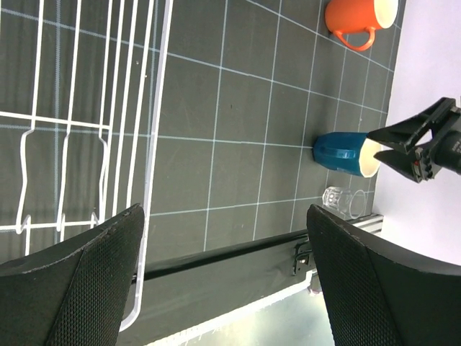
> How far ahead of your fingertips is the blue mug, counting only the way the gripper faces (millimeters)?
~273 mm.
> How far are the fingers' ends from the white dish rack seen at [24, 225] (millimeters)?
~262 mm.
> does the gripper need to shift left to line up with the blue mug
(Y/N)
N.
